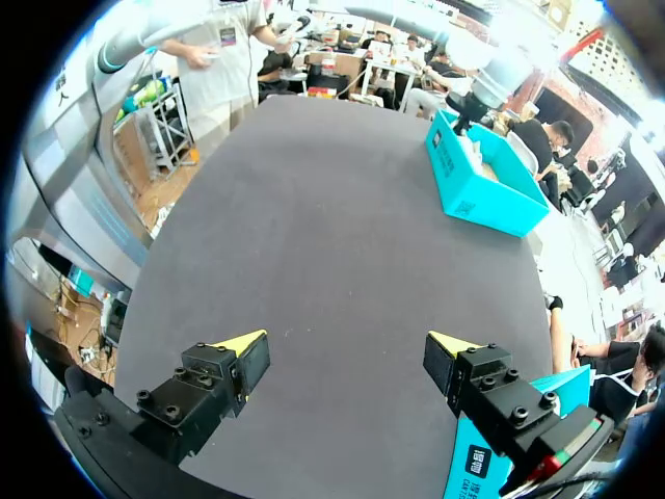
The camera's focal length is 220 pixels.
Question: Of pixel (189,288) and pixel (280,437), which lies nearer to the camera?
[1] pixel (189,288)
[2] pixel (280,437)
Answer: [2] pixel (280,437)

Question: Which object lies further away from the lens, pixel (408,163) or pixel (515,322)?
[1] pixel (408,163)
[2] pixel (515,322)
Answer: [1] pixel (408,163)

Question: which of pixel (324,435) and pixel (229,366) does the camera see from farther away
[1] pixel (324,435)
[2] pixel (229,366)
Answer: [1] pixel (324,435)

Question: Estimate the camera's range to pixel (397,211).
[1] 103 mm
[2] 219 mm
[3] 464 mm
Answer: [3] 464 mm

Question: dist pixel (397,211) to pixel (280,437)?
[1] 479 mm
[2] 303 mm
Answer: [1] 479 mm

Question: What distance is there between pixel (229,366) and pixel (408,163)?
[1] 628 mm
[2] 357 mm
Answer: [1] 628 mm

